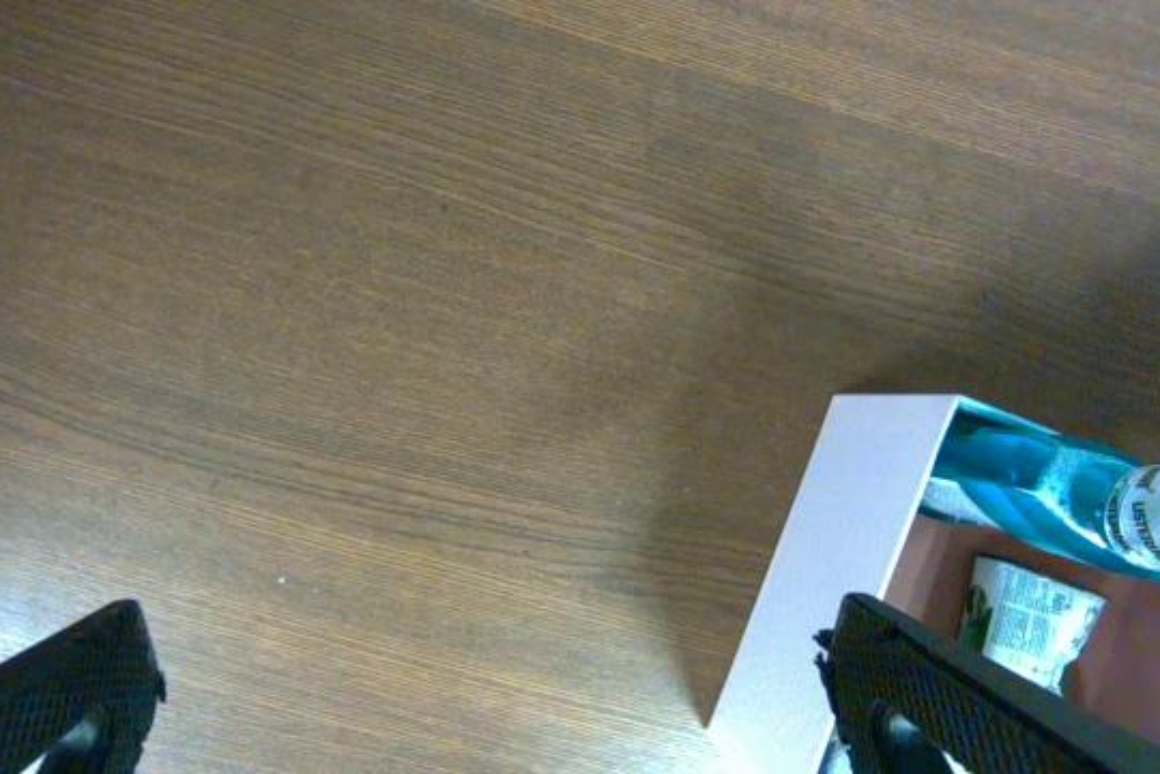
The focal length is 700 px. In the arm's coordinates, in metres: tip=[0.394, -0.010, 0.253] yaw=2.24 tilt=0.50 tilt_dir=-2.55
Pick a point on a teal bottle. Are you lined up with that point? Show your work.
Teal bottle: pixel (1038, 484)
Going straight down, the gripper lands at: (474, 476)
Offset right in the image ≈ 0.188 m
Offset up in the image ≈ 0.009 m
Image right, in the arm's axes = (cos(yaw), sin(yaw)) = (cos(2.24), sin(2.24)) = (-0.620, 0.784)
Image up, in the arm's axes = (-sin(yaw), cos(yaw)) = (-0.784, -0.620)
Move = offset right × image right + offset up × image up = 0.188 × (-0.620, 0.784) + 0.009 × (-0.784, -0.620) = (-0.124, 0.142) m
Goal = tip + move = (0.394, -0.010) + (-0.124, 0.142) = (0.270, 0.132) m
Distance to move = √((-0.124)² + 0.142²) = 0.189 m
Lined up (within 0.02 m)? 0.189 ≥ 0.02, so no
